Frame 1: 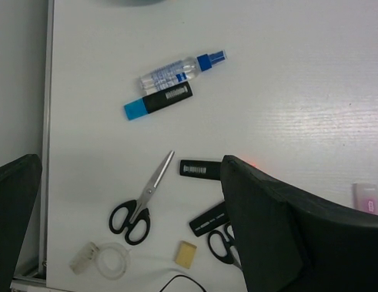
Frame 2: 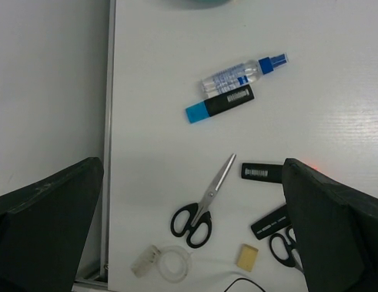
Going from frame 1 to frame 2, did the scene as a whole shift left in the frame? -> No
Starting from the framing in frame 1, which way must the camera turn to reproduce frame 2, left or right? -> Left
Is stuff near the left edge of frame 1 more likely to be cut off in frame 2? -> No
